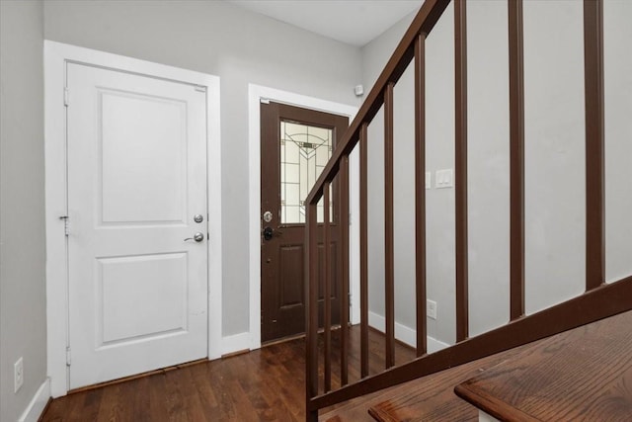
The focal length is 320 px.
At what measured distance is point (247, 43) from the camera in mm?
2441

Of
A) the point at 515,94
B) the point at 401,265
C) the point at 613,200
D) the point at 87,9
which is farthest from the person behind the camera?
the point at 401,265

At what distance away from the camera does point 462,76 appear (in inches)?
28.4

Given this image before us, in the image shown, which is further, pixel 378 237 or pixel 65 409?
pixel 378 237

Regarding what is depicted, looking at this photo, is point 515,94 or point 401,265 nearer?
point 515,94

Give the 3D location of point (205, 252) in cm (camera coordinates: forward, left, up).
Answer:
(226, 79, -30)

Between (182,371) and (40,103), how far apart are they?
1.81m

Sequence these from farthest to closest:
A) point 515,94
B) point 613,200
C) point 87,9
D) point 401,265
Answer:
1. point 401,265
2. point 87,9
3. point 613,200
4. point 515,94

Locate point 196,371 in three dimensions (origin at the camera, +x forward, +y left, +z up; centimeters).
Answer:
(210, 80, -106)

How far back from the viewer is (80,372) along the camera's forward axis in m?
1.88

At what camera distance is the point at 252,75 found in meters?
2.46

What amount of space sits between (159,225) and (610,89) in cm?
258

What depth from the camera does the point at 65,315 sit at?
1842 mm

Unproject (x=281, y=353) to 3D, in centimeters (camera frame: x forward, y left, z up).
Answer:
(238, 26, -107)

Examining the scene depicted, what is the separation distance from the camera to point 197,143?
7.31 feet

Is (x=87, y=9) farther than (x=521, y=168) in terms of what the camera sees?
Yes

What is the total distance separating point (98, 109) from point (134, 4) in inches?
29.1

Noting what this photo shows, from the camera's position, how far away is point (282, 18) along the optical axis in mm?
2551

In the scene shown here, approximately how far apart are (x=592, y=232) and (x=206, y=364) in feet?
7.59

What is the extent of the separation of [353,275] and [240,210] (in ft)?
4.08

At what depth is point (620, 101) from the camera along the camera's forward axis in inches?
56.7

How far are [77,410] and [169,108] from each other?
184 centimetres

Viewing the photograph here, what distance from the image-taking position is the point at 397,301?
2625mm
